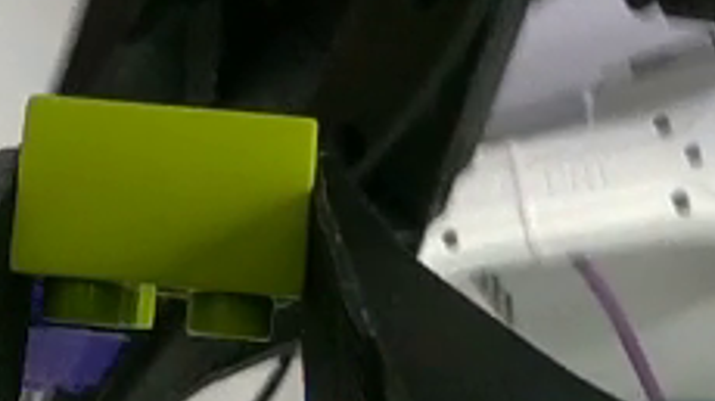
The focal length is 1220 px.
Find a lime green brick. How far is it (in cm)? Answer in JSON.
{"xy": [172, 197], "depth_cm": 12.8}
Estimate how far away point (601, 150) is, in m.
0.54
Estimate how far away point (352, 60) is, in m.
0.21
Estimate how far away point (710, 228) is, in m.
0.52
